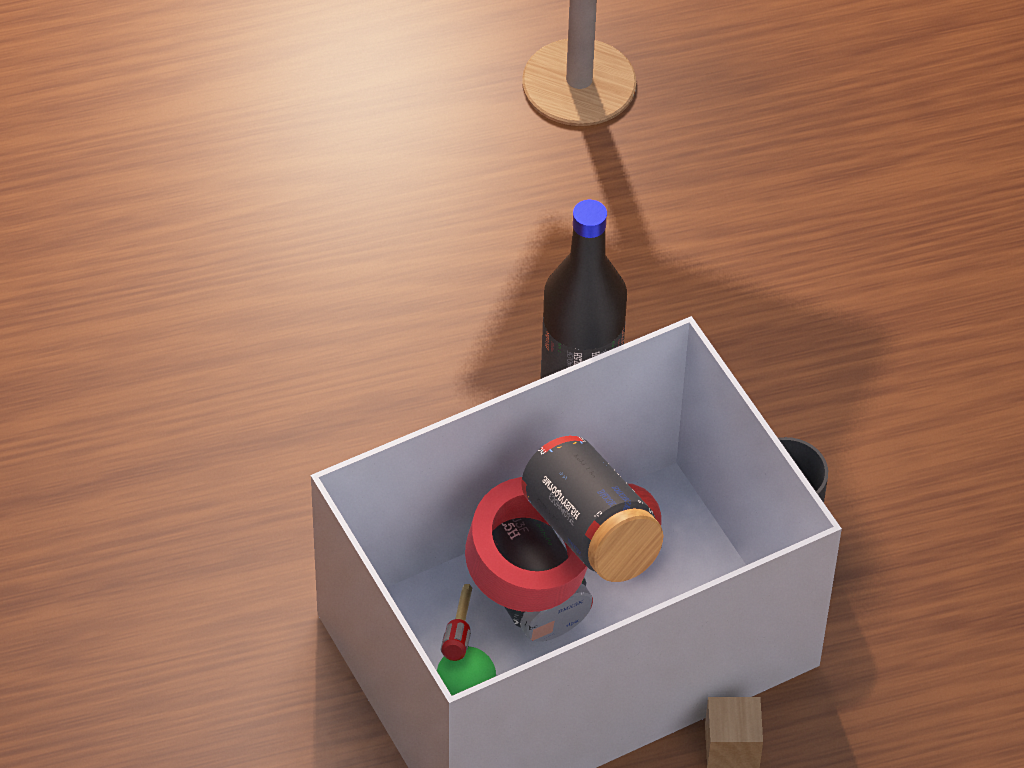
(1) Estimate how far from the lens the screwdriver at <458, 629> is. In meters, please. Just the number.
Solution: 3.18
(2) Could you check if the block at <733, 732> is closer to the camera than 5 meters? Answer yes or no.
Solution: Yes
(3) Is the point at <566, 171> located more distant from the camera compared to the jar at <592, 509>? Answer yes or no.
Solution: Yes
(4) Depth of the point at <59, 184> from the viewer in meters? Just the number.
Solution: 3.58
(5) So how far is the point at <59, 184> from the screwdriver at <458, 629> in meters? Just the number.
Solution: 0.70
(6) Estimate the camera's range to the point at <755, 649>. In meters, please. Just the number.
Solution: 3.17
